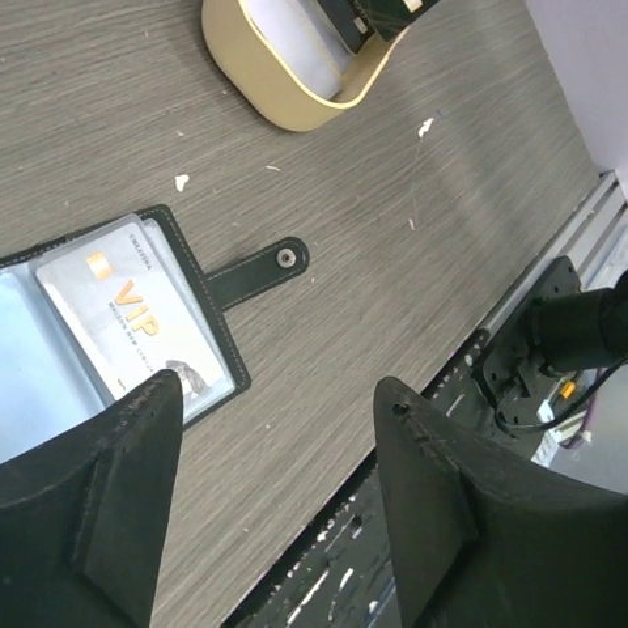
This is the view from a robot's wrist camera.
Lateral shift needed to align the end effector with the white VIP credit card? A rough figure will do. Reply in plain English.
The sideways correction needed to align the end effector with the white VIP credit card is 3 inches to the left.
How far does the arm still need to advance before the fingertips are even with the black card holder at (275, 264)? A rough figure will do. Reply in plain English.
In the gripper's forward direction, the gap from the tips to the black card holder measures 5 inches.
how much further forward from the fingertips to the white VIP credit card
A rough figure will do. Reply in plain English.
Ignoring sideways offset, the white VIP credit card is ahead of the fingertips along the gripper's pointing direction by 4 inches.
